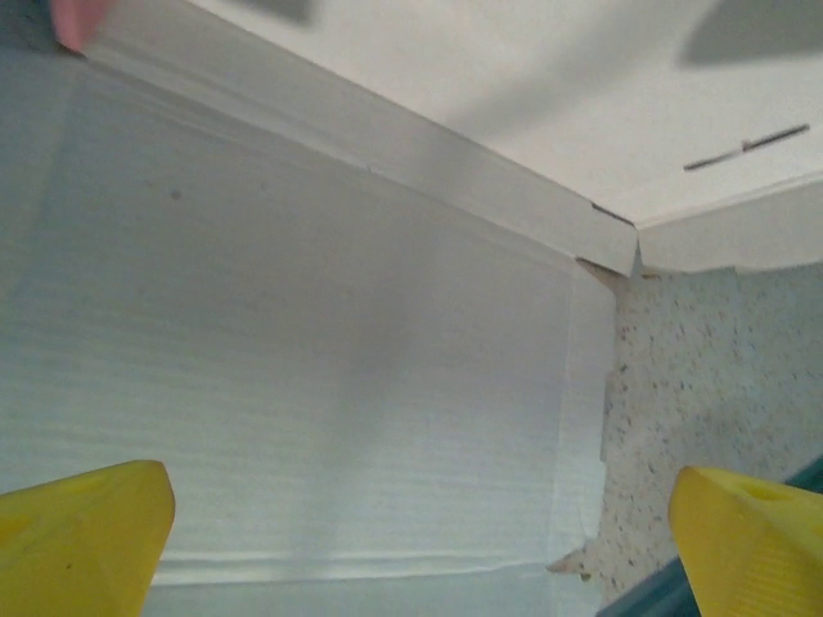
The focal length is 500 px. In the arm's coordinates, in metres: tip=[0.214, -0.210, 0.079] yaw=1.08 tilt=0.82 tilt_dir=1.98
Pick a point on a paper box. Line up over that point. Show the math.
Paper box: pixel (322, 347)
Going straight down, the gripper lands at: (293, 447)
Error right in the picture ≈ 0.009 m
Error up in the picture ≈ 0.031 m
Picture right, in the arm's axes = (cos(yaw), sin(yaw)) = (cos(1.08), sin(1.08)) = (0.471, 0.882)
Picture up, in the arm's axes = (-sin(yaw), cos(yaw)) = (-0.882, 0.471)
Move = error right · picture right + error up · picture up = 0.009 · (0.471, 0.882) + 0.031 · (-0.882, 0.471) = (-0.023, 0.023) m
Target = tip + move = (0.214, -0.210) + (-0.023, 0.023) = (0.191, -0.187) m
Length of the move = √((-0.023)² + 0.023²) = 0.033 m
Lined up to begin with (within 0.02 m)? 0.033 ≥ 0.02, so no
